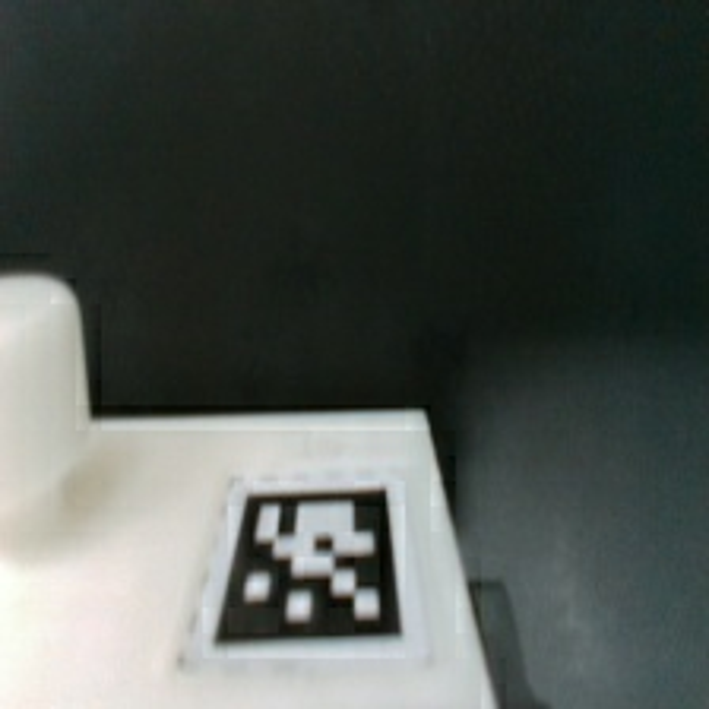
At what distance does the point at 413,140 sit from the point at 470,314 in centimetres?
2.0

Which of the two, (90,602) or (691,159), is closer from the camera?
(90,602)

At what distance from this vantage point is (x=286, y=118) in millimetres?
85

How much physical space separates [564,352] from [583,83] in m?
0.03

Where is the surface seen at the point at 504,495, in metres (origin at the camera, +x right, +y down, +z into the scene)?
(0.028, 0.016, 0.095)

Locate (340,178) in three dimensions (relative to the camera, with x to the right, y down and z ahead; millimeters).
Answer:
(-3, -17, 86)

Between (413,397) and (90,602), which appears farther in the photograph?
(413,397)

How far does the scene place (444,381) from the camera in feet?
0.30

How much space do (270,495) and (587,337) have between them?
0.06m

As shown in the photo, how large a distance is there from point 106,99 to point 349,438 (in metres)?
0.05

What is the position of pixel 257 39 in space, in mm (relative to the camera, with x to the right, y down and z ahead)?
(-17, -29, 83)

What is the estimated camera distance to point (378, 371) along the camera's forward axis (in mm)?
91

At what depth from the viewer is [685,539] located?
97mm

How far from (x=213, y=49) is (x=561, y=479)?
76 mm

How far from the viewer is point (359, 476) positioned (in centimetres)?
8.2

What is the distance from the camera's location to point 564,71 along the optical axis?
0.08 metres

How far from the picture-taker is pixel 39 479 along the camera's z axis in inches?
2.81

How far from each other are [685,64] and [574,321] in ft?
0.10

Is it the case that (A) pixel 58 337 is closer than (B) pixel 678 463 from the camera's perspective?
Yes

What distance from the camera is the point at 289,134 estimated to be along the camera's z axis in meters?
0.09

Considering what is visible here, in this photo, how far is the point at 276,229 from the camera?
0.09 meters
